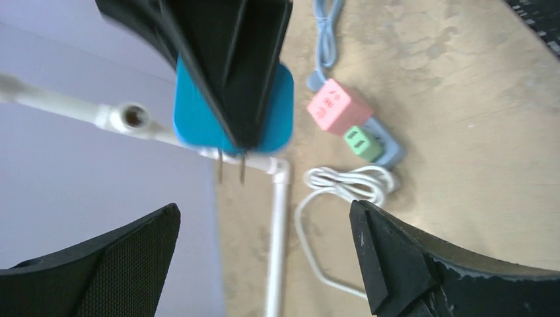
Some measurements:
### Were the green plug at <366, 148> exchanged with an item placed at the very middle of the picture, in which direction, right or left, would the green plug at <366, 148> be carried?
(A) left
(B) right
A

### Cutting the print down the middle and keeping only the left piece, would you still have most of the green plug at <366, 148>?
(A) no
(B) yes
A

